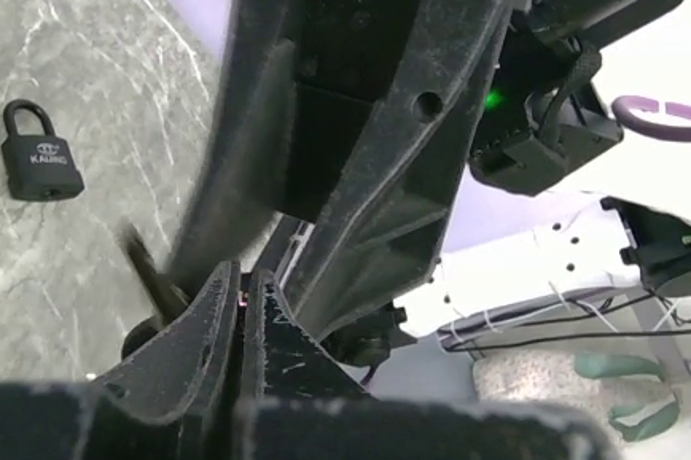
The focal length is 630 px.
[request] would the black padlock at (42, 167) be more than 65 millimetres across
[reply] no
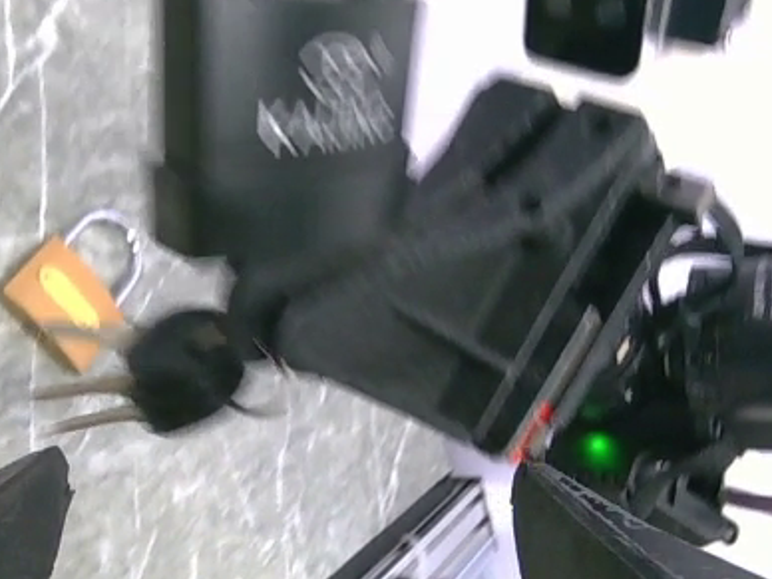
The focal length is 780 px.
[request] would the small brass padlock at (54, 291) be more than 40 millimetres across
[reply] yes
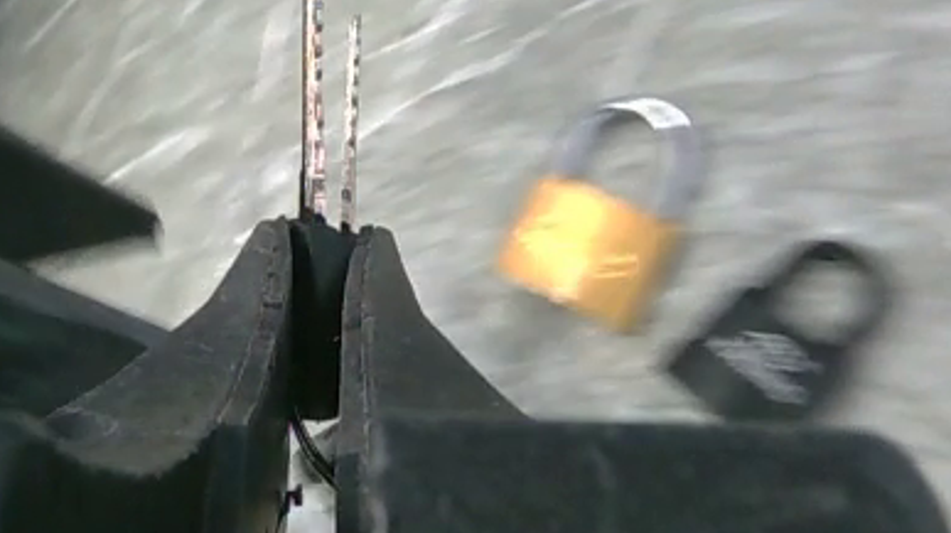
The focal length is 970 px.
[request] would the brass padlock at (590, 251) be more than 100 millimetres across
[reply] no
